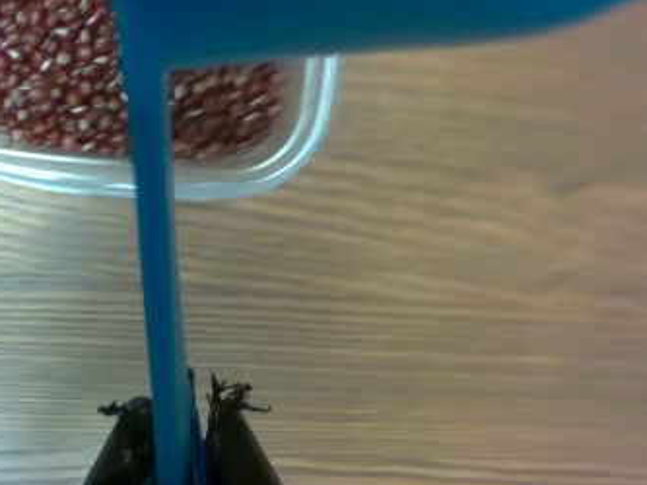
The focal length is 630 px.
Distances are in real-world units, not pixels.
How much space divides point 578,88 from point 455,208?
92 mm

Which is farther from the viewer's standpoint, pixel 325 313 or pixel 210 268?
pixel 325 313

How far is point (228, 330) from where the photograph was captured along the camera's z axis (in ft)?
1.066

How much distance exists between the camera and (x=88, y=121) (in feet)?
0.783

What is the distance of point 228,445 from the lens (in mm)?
76

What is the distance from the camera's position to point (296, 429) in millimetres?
347

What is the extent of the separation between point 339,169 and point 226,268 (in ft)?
0.250

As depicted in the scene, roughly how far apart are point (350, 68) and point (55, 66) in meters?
0.149

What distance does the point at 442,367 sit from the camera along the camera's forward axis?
14.42 inches

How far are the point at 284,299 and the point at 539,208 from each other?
0.482 ft

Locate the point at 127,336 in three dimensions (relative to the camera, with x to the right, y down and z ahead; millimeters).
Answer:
(-99, 48, 309)

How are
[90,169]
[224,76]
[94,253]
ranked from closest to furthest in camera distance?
[90,169] < [224,76] < [94,253]

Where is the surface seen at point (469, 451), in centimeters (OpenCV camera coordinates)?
(7.8, 11.6, 38.1)

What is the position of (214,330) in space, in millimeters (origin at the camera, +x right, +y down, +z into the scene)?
(-56, 45, 323)

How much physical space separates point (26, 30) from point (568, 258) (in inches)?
11.94

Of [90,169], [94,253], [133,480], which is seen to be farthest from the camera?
[94,253]

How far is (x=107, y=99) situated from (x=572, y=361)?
0.295 meters

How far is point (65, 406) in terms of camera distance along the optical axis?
0.306m

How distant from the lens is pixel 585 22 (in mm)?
354

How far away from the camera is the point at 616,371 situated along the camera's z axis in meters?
0.401

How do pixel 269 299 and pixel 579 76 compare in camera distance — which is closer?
pixel 269 299

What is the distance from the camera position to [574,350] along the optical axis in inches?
15.34

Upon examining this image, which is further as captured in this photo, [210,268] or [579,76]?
[579,76]
